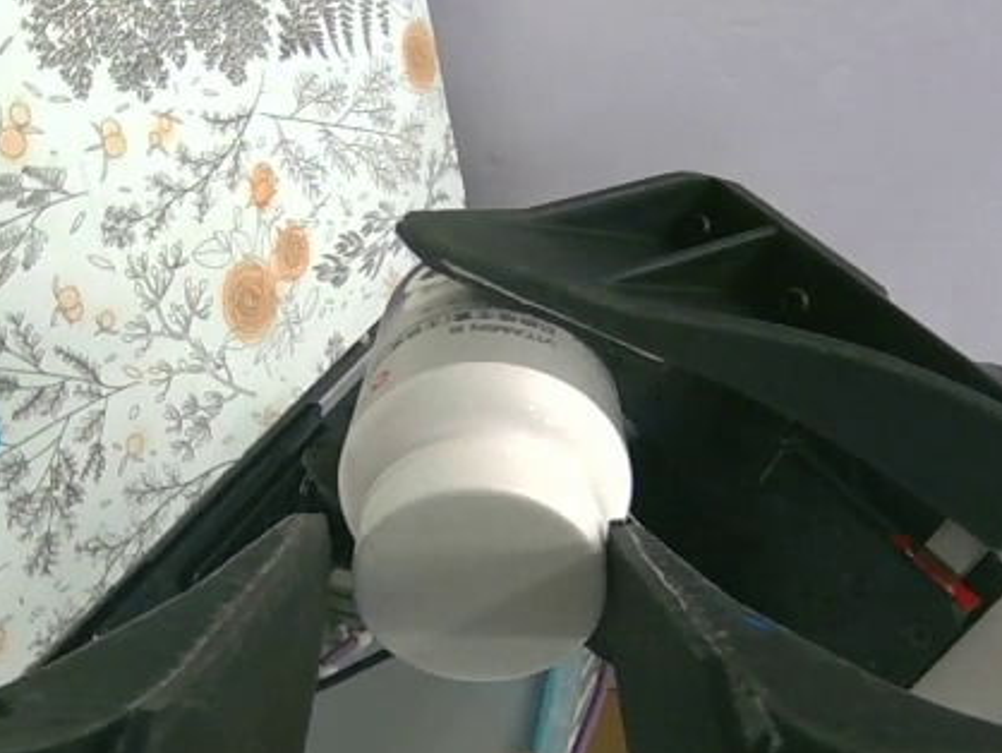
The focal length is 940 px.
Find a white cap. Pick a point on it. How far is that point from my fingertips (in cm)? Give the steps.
Where the fingertips would meet: pixel (464, 542), depth ≈ 14.9 cm
White cap: pixel (478, 562), depth ≈ 14.0 cm
Forward = object depth - fingertip depth = 14.0 - 14.9 = -0.9 cm
Right of the fingertips ≈ 0.2 cm
Down from the fingertips ≈ 0.2 cm
Straight-line distance = √(forward² + right² + down²) = √((-0.9)² + 0.2² + 0.2²) = 0.9 cm
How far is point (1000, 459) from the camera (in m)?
0.159
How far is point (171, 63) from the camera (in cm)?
39.7
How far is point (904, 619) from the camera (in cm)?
18.6
